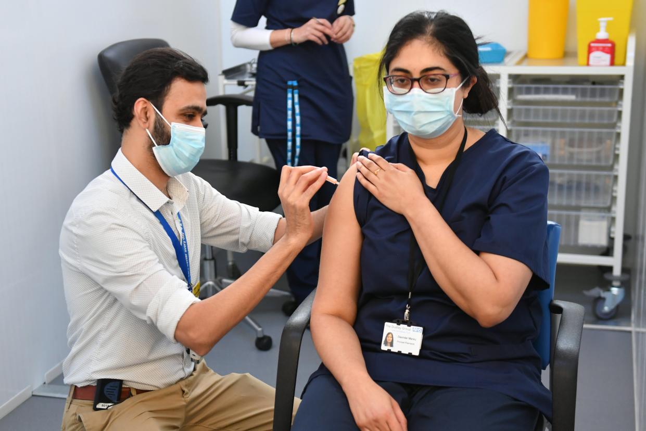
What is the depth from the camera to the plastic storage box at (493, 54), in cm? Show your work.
Edge pixels: (478, 52), (506, 52)
Real size across the line of sight ≈ 12.1 cm
Size in pixels = 506 - 478 = 28 px
Focal length ≈ 720 px
Depth = focal length × real size / size in pixels = 720 × 12.1 / 28 = 311.1 cm
